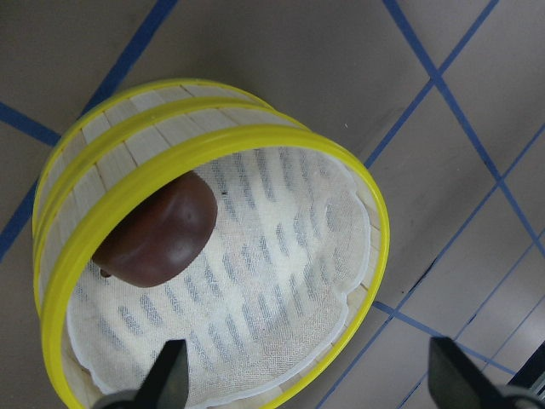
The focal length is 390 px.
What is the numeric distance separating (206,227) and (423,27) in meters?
0.292

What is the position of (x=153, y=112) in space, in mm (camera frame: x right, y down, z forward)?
(-68, -52, 220)

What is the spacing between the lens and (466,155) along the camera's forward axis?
1.583 feet

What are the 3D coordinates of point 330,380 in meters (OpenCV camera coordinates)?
(0.081, 0.253, 0.574)

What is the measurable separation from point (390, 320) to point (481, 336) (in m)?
0.321

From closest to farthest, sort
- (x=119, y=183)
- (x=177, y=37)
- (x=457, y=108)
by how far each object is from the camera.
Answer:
1. (x=119, y=183)
2. (x=177, y=37)
3. (x=457, y=108)

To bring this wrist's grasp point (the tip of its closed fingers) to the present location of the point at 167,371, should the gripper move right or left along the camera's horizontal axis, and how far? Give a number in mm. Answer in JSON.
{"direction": "left", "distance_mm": 45}

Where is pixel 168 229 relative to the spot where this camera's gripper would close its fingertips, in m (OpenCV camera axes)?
(-0.063, -0.046, 0.026)

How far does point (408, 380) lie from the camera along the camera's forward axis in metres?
0.707

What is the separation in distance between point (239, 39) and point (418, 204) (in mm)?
305

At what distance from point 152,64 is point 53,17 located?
0.062 m

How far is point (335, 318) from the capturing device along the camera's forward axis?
31.5cm

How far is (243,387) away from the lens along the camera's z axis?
0.309 metres

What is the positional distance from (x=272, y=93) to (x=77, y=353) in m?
0.228

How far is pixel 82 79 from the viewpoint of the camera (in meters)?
0.251

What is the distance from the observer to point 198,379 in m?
0.297

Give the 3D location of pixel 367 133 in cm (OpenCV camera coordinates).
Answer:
(9.1, -7.2, 38.9)

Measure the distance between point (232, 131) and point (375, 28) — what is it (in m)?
0.217

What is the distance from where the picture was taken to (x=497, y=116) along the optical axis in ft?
1.567

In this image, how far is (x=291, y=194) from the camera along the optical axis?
10.30 inches

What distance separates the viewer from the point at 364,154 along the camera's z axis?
1.312ft

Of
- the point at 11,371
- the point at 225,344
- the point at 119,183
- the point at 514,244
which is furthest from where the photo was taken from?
the point at 514,244

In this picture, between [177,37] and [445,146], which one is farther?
[445,146]

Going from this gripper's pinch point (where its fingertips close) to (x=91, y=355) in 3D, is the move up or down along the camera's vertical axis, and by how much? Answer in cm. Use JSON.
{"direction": "down", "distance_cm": 3.2}

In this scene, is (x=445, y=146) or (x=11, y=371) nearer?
(x=11, y=371)

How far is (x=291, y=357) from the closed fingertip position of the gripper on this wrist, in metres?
0.173

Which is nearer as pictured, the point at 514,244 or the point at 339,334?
the point at 339,334
